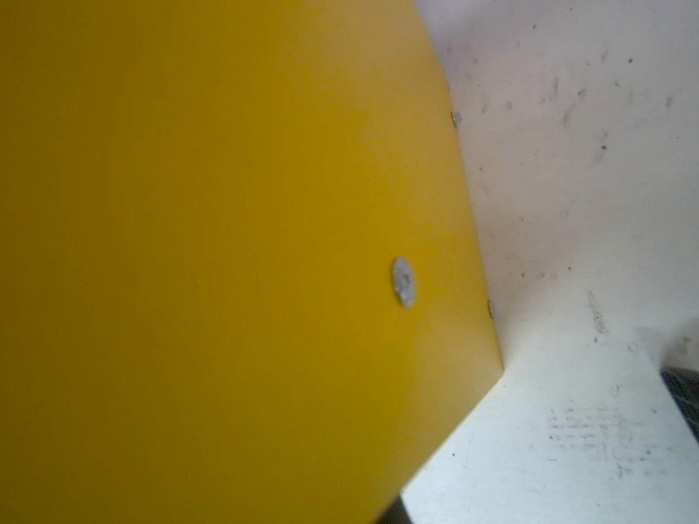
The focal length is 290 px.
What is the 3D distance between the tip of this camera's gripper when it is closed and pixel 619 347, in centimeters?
14.6

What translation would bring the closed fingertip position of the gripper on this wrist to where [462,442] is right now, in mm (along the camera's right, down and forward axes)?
(68, 55, 85)

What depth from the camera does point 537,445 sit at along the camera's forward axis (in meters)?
0.159

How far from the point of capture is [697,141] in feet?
0.465

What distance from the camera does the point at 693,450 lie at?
0.417 feet

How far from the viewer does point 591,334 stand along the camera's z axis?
15.4 centimetres

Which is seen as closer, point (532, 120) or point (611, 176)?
point (611, 176)

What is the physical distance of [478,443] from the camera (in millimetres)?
175

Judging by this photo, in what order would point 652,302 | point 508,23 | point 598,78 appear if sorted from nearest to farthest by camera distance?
1. point 652,302
2. point 598,78
3. point 508,23

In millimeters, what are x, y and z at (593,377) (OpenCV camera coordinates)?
(129, 57, 150)

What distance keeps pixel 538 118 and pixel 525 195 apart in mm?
48

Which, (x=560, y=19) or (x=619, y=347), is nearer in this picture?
(x=619, y=347)

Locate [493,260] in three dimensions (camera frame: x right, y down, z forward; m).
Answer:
(0.093, -0.001, 0.186)

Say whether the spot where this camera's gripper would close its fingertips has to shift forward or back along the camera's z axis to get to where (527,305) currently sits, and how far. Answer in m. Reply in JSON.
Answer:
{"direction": "forward", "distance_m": 0.077}

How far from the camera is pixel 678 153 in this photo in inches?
5.71

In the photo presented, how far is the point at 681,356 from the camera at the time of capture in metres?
0.134

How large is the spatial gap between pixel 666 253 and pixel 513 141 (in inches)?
3.89

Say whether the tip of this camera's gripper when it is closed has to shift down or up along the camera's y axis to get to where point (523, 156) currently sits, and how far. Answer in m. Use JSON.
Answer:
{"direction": "up", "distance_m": 0.113}

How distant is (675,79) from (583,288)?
115 mm

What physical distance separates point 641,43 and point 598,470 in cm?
21.9

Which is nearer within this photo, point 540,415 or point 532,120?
point 540,415

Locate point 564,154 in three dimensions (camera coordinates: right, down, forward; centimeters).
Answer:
(13.1, -6.1, 17.3)

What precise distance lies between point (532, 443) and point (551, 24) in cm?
24.6

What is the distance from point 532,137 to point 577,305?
0.331 feet

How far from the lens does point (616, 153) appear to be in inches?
6.28

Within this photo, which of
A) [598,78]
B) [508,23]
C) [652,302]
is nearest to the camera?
[652,302]

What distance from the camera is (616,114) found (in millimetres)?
162
